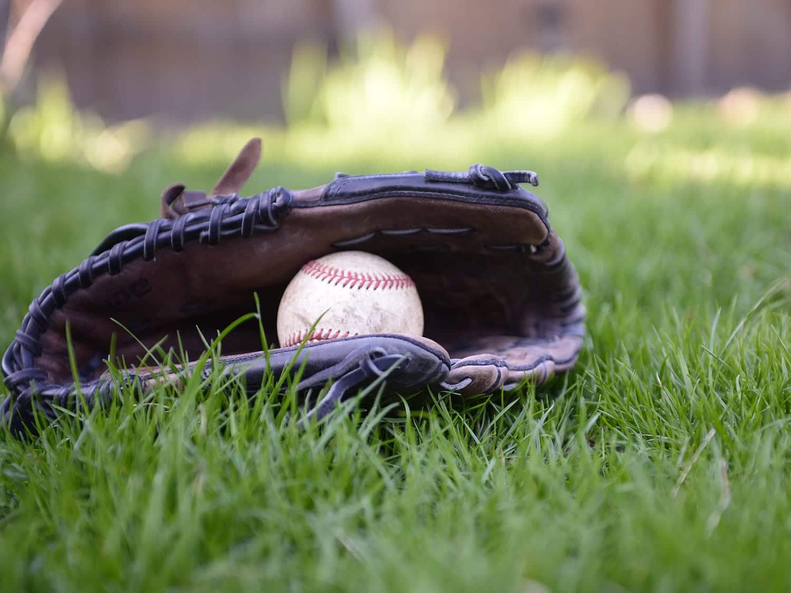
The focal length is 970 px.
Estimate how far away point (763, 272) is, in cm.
65.9
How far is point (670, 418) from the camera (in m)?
0.462
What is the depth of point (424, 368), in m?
0.450
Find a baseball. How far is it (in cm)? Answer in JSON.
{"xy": [349, 300], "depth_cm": 49.3}
